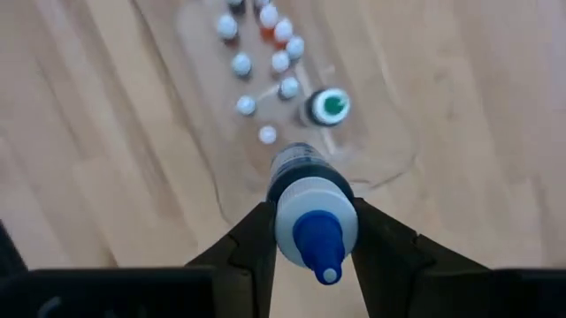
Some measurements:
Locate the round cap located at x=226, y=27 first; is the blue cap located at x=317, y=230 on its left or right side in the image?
right

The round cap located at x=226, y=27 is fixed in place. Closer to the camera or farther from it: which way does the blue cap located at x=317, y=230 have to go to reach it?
farther

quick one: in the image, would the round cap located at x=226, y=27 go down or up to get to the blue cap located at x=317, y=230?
down

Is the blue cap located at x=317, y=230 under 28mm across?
yes

